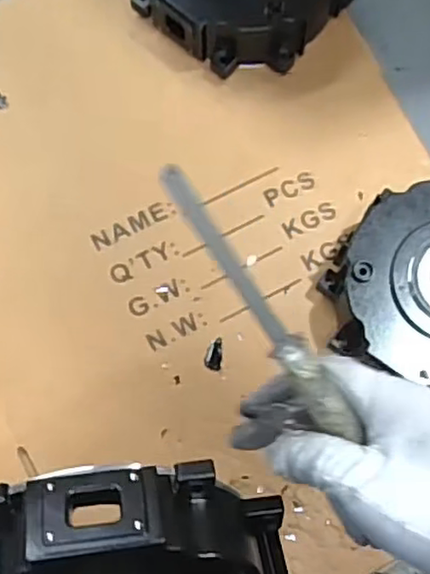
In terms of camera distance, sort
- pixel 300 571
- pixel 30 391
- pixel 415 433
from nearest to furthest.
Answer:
1. pixel 415 433
2. pixel 300 571
3. pixel 30 391

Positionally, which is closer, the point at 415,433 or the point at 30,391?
the point at 415,433

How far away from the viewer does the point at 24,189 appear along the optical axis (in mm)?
589

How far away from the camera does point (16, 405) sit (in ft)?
1.719

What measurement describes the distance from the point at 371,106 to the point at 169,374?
0.300m

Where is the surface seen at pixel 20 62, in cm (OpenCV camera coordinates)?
(-16.7, -18.7, 63.5)

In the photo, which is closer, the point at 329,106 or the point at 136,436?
the point at 136,436

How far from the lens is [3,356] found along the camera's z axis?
21.11 inches

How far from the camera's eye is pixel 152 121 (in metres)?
0.613

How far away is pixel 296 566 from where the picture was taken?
481mm

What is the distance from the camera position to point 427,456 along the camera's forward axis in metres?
0.251

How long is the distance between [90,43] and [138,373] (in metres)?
0.301

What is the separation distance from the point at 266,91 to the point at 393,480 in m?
0.449

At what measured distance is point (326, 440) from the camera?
26.3 cm

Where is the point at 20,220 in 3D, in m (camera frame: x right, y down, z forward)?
(-0.162, -0.050, 0.578)

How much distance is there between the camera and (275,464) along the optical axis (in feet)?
0.874

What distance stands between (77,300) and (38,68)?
21.4 centimetres

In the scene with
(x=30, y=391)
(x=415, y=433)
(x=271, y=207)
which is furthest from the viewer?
(x=271, y=207)

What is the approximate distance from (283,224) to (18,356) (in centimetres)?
24.8

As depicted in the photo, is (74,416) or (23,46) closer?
(74,416)

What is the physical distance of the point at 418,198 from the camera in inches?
21.18

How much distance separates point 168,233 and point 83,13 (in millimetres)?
221

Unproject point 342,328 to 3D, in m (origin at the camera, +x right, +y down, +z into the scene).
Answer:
(0.104, 0.035, 0.528)
